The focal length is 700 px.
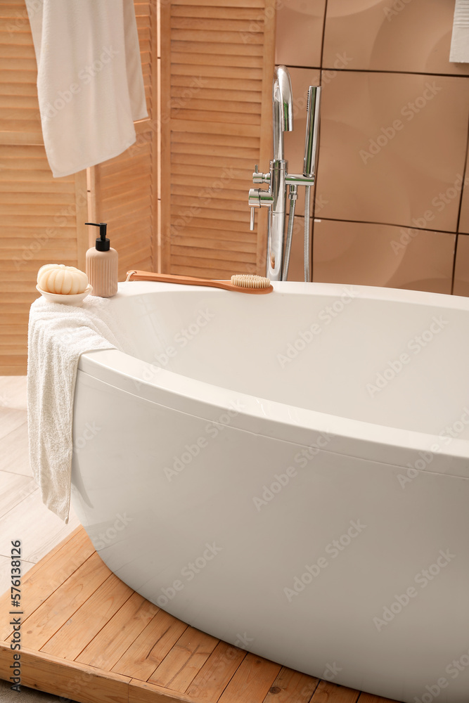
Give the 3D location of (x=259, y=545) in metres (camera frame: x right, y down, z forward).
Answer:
(0.05, 0.36, 1.30)

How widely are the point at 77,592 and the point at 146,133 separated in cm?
187

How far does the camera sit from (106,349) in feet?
4.81

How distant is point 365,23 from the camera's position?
251cm

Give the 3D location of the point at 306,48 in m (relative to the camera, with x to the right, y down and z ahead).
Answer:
(0.27, -1.12, 2.61)

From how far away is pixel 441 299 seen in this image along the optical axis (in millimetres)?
1970

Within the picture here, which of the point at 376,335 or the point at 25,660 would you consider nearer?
the point at 25,660

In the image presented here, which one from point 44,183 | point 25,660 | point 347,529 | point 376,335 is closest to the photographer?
point 347,529

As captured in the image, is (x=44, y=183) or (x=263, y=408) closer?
(x=263, y=408)

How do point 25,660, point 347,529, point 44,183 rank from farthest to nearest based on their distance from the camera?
1. point 44,183
2. point 25,660
3. point 347,529

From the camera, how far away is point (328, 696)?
1.38m

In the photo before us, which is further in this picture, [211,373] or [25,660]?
[211,373]

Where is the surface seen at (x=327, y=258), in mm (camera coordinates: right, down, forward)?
(370, -372, 2805)

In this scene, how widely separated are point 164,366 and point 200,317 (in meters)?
0.18

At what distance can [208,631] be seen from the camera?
1.51 metres

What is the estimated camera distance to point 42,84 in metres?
2.30

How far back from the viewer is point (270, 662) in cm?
146

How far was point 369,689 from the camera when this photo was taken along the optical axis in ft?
4.54

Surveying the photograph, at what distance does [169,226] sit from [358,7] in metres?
1.11

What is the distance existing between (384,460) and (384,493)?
6 cm

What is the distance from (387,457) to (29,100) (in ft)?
6.45

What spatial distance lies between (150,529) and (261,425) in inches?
15.6

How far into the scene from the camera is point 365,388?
2.02 m
